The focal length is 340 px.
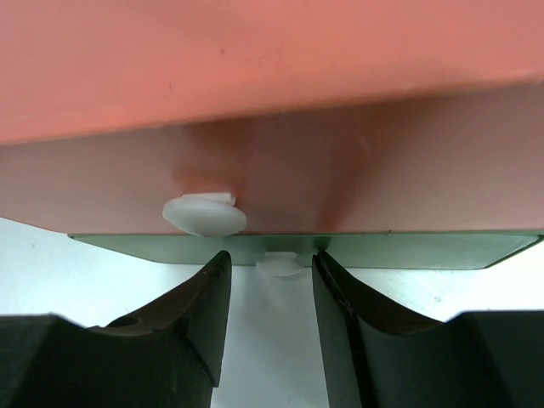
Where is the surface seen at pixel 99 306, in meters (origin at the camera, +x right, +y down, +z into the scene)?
(-0.118, 0.067, 0.222)

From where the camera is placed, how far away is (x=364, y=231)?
0.361 feet

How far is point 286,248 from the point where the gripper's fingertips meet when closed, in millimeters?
10

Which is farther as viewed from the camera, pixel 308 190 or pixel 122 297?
pixel 122 297

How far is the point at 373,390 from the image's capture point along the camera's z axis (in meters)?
0.063

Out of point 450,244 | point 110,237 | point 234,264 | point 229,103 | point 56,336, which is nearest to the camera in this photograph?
point 56,336

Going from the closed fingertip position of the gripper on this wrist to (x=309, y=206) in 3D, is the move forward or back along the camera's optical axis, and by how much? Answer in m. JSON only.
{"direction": "back", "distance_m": 0.056}

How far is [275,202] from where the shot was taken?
9.1 centimetres

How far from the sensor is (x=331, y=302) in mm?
97

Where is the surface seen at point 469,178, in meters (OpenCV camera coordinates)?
(0.041, -0.006, 0.070)

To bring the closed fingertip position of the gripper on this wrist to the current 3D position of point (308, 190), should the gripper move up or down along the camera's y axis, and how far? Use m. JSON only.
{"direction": "up", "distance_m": 0.027}

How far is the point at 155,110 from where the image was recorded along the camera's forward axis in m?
0.061

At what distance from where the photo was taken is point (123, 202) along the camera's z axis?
0.319 feet

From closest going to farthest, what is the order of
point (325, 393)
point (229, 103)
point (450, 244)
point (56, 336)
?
1. point (56, 336)
2. point (229, 103)
3. point (450, 244)
4. point (325, 393)

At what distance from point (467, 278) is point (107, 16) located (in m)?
0.178

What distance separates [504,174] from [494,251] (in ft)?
0.227

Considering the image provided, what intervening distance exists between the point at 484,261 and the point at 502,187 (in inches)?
3.27

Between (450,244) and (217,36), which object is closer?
(217,36)

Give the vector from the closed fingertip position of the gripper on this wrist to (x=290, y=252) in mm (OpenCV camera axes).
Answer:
(8, -3, 0)

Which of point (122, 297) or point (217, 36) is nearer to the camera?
point (217, 36)

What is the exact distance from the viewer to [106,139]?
65 millimetres

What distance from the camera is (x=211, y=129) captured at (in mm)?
61

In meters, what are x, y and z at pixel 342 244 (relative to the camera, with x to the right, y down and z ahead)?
(0.026, 0.015, 0.129)

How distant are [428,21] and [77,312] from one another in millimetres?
255

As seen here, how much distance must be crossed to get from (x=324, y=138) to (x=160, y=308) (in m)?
0.059

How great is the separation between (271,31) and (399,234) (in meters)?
0.076

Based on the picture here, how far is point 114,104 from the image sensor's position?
0.211 feet
